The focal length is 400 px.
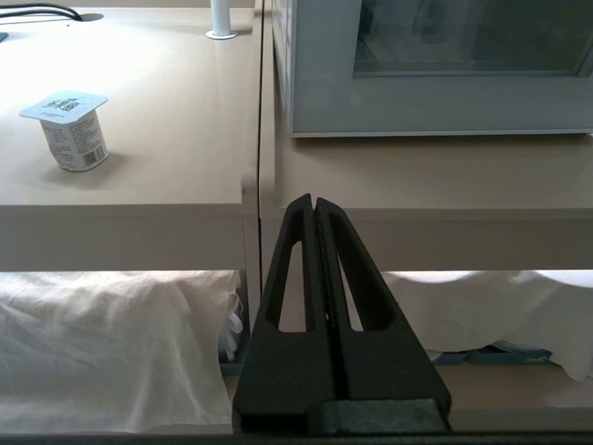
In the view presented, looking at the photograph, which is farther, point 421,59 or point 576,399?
point 576,399

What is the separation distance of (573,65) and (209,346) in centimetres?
64.2

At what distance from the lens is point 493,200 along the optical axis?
0.399m

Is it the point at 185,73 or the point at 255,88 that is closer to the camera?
the point at 255,88

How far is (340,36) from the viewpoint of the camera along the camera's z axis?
380 mm

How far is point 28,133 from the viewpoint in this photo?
1.488 feet

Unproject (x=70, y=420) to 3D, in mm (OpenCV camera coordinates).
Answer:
(-402, 352, 690)

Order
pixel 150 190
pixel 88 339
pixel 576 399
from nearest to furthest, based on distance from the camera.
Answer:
pixel 150 190, pixel 88 339, pixel 576 399

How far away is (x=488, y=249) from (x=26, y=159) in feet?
1.626

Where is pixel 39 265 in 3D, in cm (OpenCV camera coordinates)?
(-27.5, 4.6, 41.6)

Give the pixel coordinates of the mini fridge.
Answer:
[281,62]

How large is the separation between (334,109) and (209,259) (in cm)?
20.6

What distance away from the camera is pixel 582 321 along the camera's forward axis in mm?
687

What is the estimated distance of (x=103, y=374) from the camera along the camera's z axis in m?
0.688

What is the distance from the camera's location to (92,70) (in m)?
0.598

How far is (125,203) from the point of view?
1.204 feet

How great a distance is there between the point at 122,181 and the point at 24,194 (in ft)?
0.296

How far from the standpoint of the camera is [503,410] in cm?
75.5
